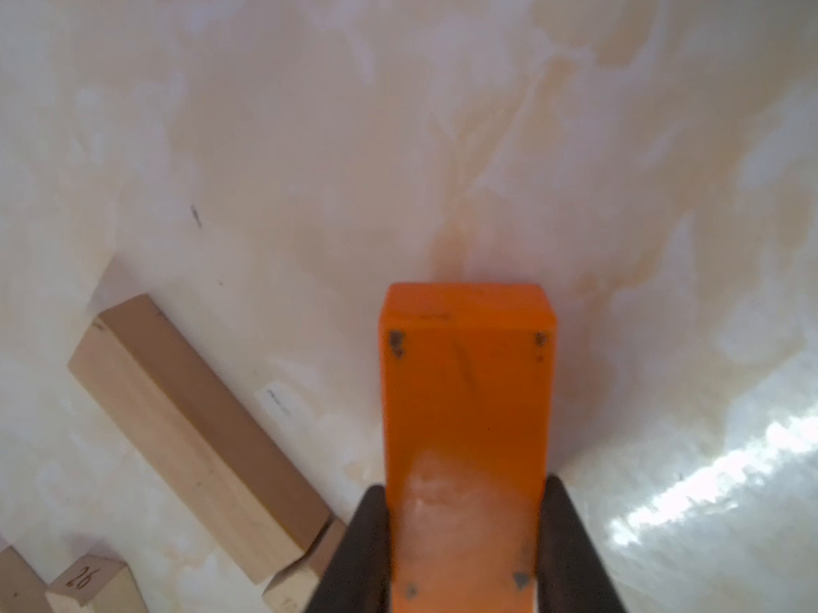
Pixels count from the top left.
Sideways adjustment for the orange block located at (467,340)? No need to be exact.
right 2 millimetres
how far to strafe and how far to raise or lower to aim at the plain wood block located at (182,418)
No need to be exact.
left 67 millimetres; up 0 millimetres
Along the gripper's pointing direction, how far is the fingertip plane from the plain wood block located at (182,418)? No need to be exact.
22 millimetres
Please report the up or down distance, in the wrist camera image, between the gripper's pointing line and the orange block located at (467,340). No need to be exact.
up 43 millimetres
